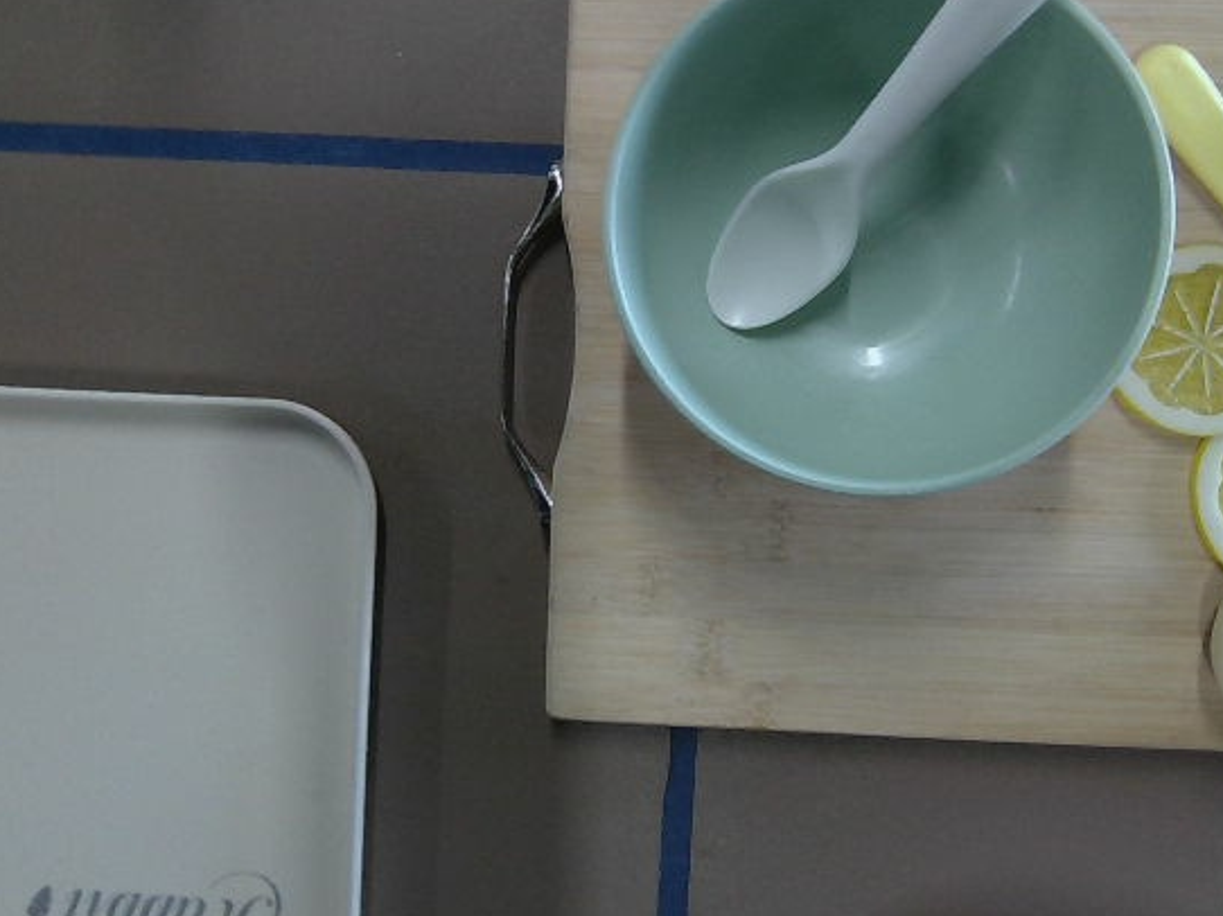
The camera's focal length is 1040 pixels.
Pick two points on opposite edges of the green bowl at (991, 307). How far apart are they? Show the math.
True size ≈ 13.6 cm
Edges: (640, 95), (1138, 344)
Apparent size = √((1138 − 640)² + (344 − 95)²) = 557 px
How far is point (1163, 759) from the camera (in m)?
0.33
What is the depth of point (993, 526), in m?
0.32
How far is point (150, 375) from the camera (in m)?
0.34
